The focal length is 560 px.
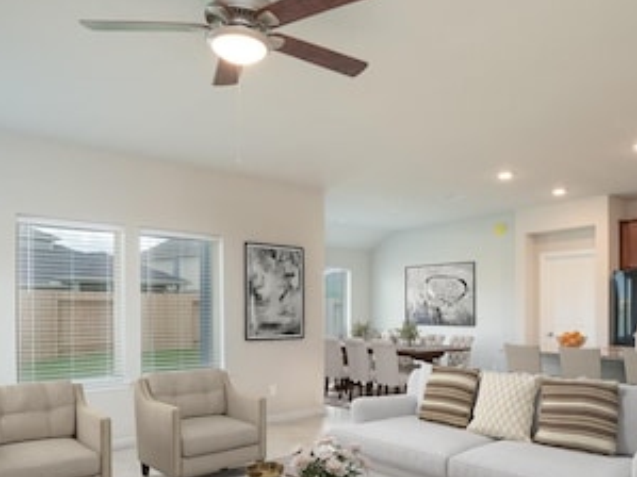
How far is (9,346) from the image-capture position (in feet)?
15.2

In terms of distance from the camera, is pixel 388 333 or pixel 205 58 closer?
pixel 205 58

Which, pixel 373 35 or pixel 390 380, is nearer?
pixel 373 35

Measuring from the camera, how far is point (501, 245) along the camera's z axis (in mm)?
8315

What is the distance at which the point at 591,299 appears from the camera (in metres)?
7.31

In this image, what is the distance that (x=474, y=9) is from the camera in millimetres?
2734

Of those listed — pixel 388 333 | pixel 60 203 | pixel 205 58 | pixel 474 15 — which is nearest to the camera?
pixel 474 15

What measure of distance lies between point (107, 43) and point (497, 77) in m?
2.21

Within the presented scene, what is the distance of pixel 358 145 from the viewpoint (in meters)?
5.00

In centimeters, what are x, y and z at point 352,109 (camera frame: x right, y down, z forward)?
(26, -88, 413)

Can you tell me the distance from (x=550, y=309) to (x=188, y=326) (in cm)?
511

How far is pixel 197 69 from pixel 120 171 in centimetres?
216

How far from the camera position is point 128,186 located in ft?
17.7

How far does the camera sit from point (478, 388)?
3.67m

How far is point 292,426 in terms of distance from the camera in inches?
229

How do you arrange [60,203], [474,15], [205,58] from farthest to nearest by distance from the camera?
[60,203] → [205,58] → [474,15]

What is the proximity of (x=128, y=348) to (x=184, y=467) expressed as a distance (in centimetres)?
174

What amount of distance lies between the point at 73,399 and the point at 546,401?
10.5 feet

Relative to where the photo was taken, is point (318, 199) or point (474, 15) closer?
point (474, 15)

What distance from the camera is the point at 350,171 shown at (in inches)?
233

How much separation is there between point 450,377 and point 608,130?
93.6 inches

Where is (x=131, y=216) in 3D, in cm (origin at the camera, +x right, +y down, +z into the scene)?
(-169, -16, 537)

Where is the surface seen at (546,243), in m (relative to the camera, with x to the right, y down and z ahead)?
(3.32, 0.12, 7.91)
